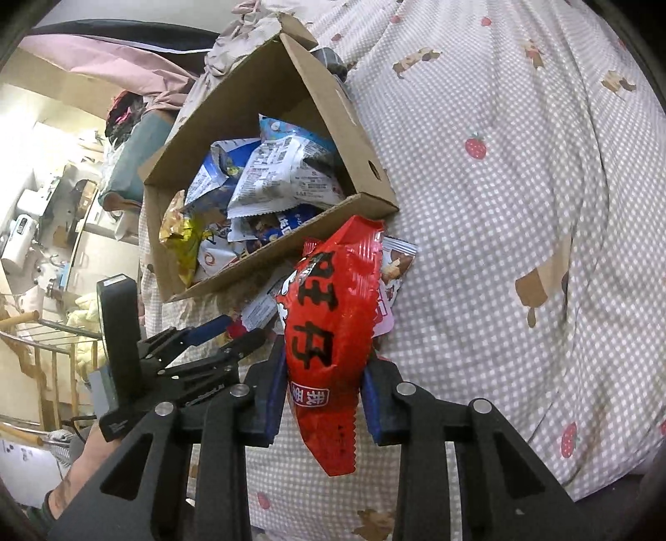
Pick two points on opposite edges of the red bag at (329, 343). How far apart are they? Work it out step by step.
Actual span ~ 3.2 cm
Endpoints: (285, 338), (370, 349)
Span in the image = sqrt((370 - 285)**2 + (349 - 338)**2) = 86 px
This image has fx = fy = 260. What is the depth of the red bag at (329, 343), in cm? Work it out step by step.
Depth = focal length * actual span / span in the image = 260 * 3.2 / 86 = 9.7 cm
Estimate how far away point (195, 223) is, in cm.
26.7
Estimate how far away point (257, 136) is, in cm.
29.8
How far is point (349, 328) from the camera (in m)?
0.087
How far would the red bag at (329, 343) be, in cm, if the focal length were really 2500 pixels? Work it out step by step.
Depth = focal length * actual span / span in the image = 2500 * 3.2 / 86 = 93.0 cm
